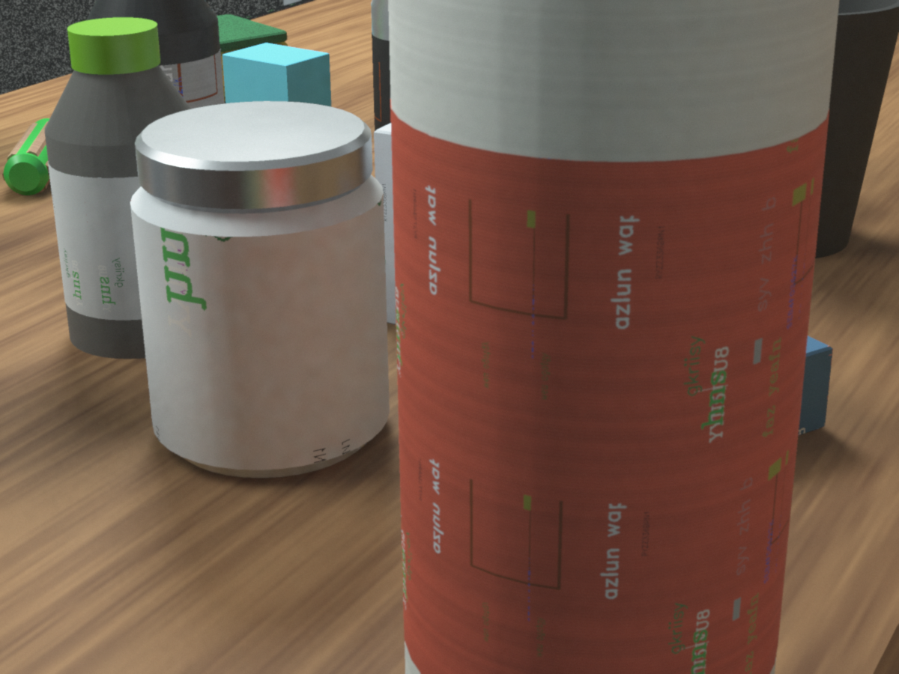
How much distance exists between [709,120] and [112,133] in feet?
1.021

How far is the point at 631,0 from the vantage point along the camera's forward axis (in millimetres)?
215

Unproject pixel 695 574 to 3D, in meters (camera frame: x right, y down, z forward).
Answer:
(0.043, 0.041, 0.258)

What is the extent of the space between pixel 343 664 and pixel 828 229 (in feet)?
1.083

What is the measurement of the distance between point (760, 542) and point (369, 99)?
2.049 ft

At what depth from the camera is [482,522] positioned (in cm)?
25.9

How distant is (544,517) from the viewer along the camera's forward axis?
0.252 meters

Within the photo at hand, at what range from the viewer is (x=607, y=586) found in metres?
0.255

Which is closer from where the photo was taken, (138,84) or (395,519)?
(395,519)

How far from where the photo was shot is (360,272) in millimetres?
429

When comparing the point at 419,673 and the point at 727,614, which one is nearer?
the point at 727,614

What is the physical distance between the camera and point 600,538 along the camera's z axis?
251 millimetres

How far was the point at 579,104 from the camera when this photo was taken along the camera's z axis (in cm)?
22.2

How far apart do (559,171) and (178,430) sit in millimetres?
241

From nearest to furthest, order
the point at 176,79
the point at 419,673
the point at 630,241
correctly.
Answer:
the point at 630,241
the point at 419,673
the point at 176,79

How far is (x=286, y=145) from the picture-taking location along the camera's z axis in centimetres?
41.7

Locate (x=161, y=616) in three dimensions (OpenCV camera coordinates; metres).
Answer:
(-0.074, 0.071, 0.377)
